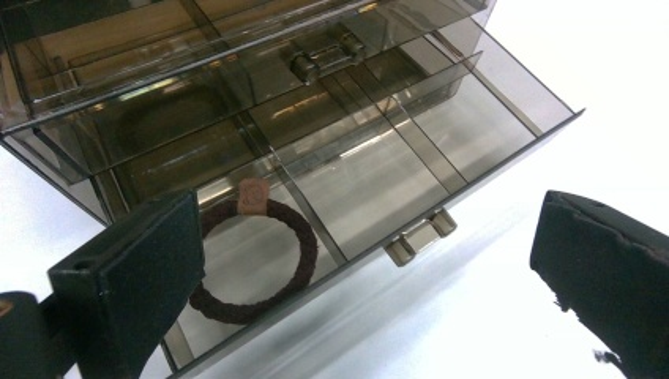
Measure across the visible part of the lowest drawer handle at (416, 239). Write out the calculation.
Real span ≈ 3.3 cm
Opposite edges: (392, 257), (450, 216)
Span in the image = √((450 − 392)² + (257 − 216)²) = 71 px
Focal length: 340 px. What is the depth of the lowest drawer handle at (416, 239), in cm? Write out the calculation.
Distance from the camera = focal length × real span / span in the image = 340 × 3.3 / 71 = 15.8 cm
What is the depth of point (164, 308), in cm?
7.2
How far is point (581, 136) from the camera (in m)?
0.247
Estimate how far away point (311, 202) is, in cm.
21.2
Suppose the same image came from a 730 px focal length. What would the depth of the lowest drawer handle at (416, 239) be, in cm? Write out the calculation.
Distance from the camera = focal length × real span / span in the image = 730 × 3.3 / 71 = 33.9 cm
